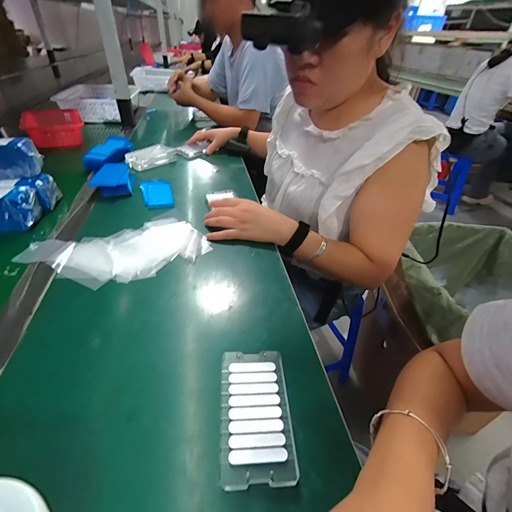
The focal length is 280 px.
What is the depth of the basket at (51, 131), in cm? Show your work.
Endpoints: (19, 124), (84, 124)
Real size ≈ 20.3 cm
Size in pixels = 84 − 19 = 65 px
Depth = focal length × real size / size in pixels = 280 × 20.3 / 65 = 87.4 cm
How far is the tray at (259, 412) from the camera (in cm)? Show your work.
Endpoints: (268, 350), (270, 487)
Real size ≈ 13.8 cm
Size in pixels = √((270 − 268)² + (487 − 350)²) = 137 px
Depth = focal length × real size / size in pixels = 280 × 13.8 / 137 = 28.2 cm
